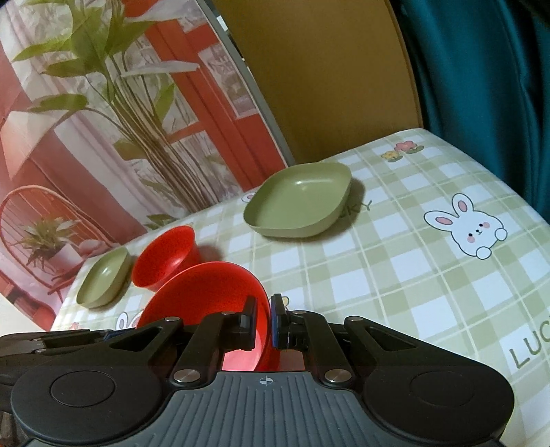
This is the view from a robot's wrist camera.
Prompt: Which would the camera see as farther away: pixel column 110, row 213 or pixel column 257, row 193? Tell me briefly.
Response: Pixel column 110, row 213, I'd say.

Prompt: Using depth, how far is pixel column 257, row 193 from pixel column 110, row 213? Answer in a sentence.
Response: The distance is about 16.3 inches.

Prompt: Guess how far pixel column 409, row 118 is from the lens. Answer in a sentence.
Response: Pixel column 409, row 118 sits about 16.1 inches away.

